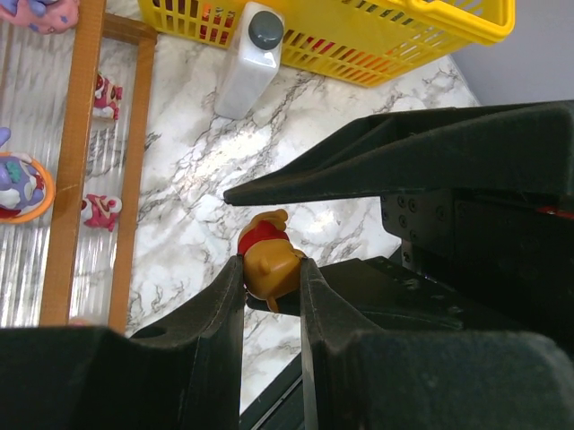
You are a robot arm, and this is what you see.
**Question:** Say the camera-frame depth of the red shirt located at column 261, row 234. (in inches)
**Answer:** The camera is 6 inches from the red shirt located at column 261, row 234.

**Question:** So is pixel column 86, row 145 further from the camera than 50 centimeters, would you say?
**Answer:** No

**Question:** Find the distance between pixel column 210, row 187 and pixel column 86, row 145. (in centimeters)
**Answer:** Somewhere around 21 centimeters.

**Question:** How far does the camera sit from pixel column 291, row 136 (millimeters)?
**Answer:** I'd estimate 557 millimeters.

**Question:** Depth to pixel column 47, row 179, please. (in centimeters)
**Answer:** It's roughly 26 centimeters from the lens.

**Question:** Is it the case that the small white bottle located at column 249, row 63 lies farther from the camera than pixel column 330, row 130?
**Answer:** No

